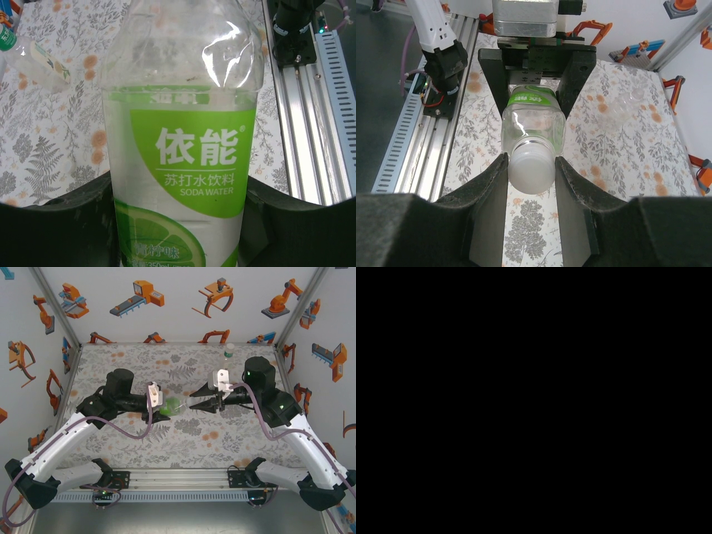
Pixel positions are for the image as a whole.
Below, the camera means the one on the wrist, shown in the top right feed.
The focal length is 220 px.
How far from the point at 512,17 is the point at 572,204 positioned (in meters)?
0.121

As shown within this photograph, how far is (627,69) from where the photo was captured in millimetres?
838

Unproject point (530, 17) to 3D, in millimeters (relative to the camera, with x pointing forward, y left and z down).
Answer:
(141, 3, -75)

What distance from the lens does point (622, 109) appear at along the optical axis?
72.8cm

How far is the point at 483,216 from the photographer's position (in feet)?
0.240

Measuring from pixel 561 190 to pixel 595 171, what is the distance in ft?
1.660

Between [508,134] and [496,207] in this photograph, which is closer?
[496,207]

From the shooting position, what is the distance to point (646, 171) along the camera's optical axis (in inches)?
24.85

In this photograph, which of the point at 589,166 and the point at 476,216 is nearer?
the point at 476,216

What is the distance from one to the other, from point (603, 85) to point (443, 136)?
1.779 feet

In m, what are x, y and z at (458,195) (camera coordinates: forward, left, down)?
(0.081, 0.028, 0.023)

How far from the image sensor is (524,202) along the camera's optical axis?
504 millimetres

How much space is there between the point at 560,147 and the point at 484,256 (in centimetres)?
12.0

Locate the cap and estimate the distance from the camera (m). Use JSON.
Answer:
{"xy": [531, 172], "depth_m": 0.143}

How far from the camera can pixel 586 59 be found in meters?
0.191

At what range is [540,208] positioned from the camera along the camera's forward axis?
1.662ft

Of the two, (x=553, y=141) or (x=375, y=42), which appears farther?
(x=375, y=42)

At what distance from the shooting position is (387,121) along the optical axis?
1.686 feet
